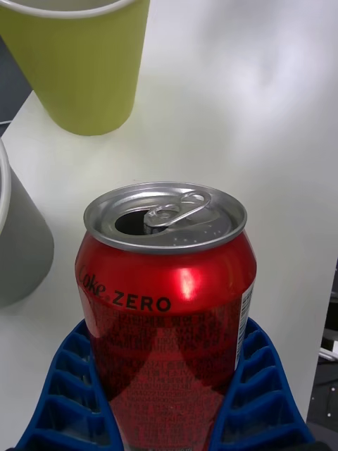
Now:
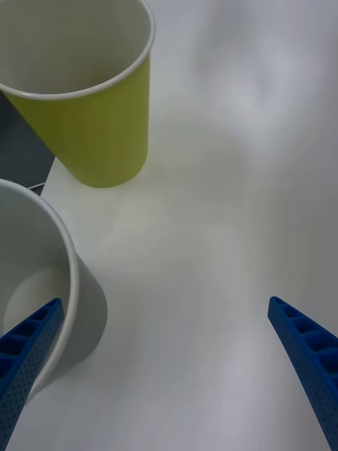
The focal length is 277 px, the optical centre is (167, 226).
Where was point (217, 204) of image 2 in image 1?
[192, 177]
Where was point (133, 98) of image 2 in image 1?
[120, 38]
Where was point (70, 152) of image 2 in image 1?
[44, 84]
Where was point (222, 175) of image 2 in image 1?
[204, 149]
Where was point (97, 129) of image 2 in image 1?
[75, 63]
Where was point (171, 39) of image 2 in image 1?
out of view
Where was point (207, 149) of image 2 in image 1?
[195, 119]
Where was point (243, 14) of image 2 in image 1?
out of view
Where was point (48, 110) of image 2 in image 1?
[19, 24]
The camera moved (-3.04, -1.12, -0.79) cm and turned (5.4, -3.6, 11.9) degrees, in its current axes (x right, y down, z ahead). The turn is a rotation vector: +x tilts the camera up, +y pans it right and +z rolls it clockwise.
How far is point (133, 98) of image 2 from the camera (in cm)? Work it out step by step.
Same point in image 1: (120, 38)
Lens distortion: small
With the camera's turn undone = (120, 38) rotated by (-5.4, 3.6, -11.9) degrees = (107, 87)
Shift in x = 107 - 133 = -26 px
Pixels from centre = 107 - 167 = -60 px
Depth = (focal length * move right - pixels from centre * move ahead) / shift = (277 * (-3.04) - (-60) * (-0.79)) / (-26) = (-842.08 - 47.4) / (-26) = -889.48 / (-26) = 34.2 cm
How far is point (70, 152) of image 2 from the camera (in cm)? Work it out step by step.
Same point in image 1: (44, 84)
Lens distortion: small
With the camera's turn undone = (44, 84) rotated by (-5.4, 3.6, -11.9) degrees = (46, 143)
Shift in x = 46 - 70 = -24 px
Pixels from centre = 46 - 167 = -121 px
Depth = (focal length * move right - pixels from centre * move ahead) / shift = (277 * (-3.04) - (-121) * (-0.79)) / (-24) = (-842.08 - 95.59) / (-24) = -937.67 / (-24) = 39.1 cm
